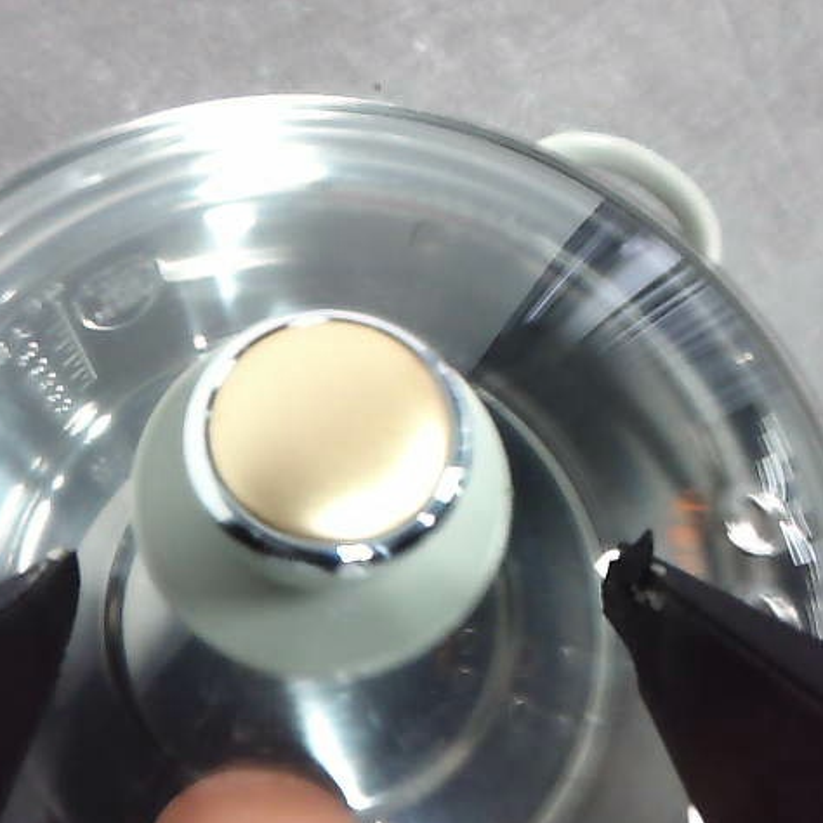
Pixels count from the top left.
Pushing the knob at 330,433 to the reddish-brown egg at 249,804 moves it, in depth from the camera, farther
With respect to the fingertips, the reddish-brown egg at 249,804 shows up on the left side of the frame.
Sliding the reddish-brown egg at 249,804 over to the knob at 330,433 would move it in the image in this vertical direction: up.
